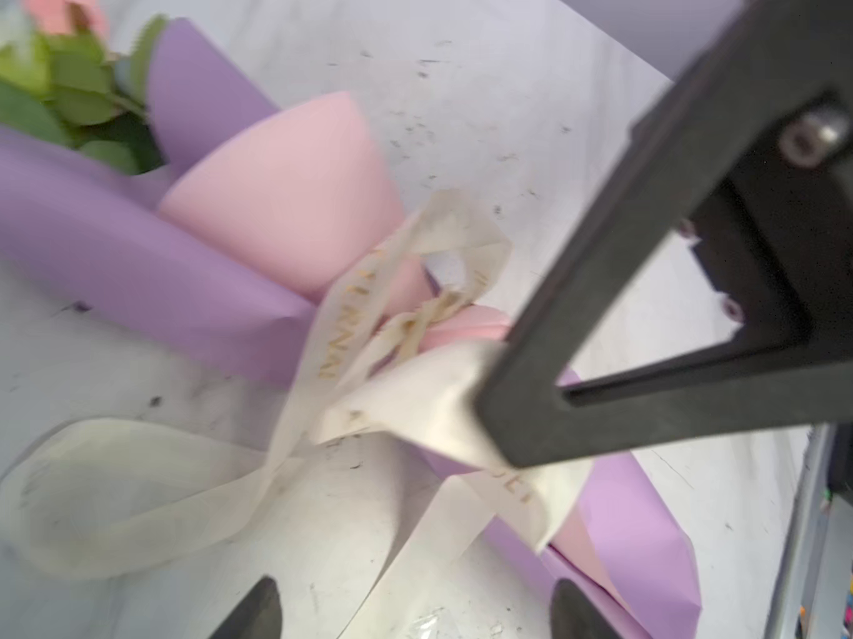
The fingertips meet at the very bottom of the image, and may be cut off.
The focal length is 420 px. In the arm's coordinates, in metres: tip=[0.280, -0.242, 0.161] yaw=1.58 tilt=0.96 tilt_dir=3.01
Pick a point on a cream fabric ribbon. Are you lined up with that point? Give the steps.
Cream fabric ribbon: pixel (365, 386)
Where the gripper would land if lowered vertically: (363, 609)
Error right in the picture ≈ -0.015 m
Error up in the picture ≈ 0.042 m
Picture right, in the arm's axes = (cos(yaw), sin(yaw)) = (cos(1.58), sin(1.58)) = (-0.009, 1.000)
Picture up, in the arm's axes = (-sin(yaw), cos(yaw)) = (-1.000, -0.009)
Move = error right · picture right + error up · picture up = -0.015 · (-0.009, 1.000) + 0.042 · (-1.000, -0.009) = (-0.042, -0.015) m
Target = tip + move = (0.280, -0.242) + (-0.042, -0.015) = (0.238, -0.257) m
Distance to move = √((-0.042)² + (-0.015)²) = 0.045 m
Lined up (within 0.02 m)? 0.045 ≥ 0.02, so no
